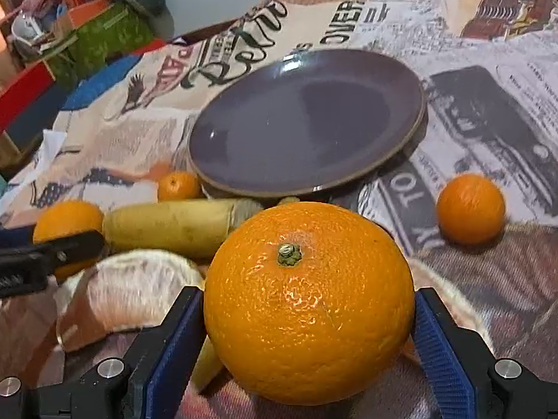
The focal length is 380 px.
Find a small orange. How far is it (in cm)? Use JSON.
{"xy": [308, 299], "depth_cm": 9.2}
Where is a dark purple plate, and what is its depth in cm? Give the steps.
Position in the image: (315, 119)
Opposite edges: (192, 160), (420, 84)
Size in the image = sqrt((420 - 192)**2 + (160 - 84)**2) = 240 px
Physical size ~ 18.9 cm
Depth = focal length * physical size / size in the image = 380 * 18.9 / 240 = 29.9 cm
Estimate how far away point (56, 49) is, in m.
1.29
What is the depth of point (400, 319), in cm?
9.8
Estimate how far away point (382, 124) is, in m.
0.27
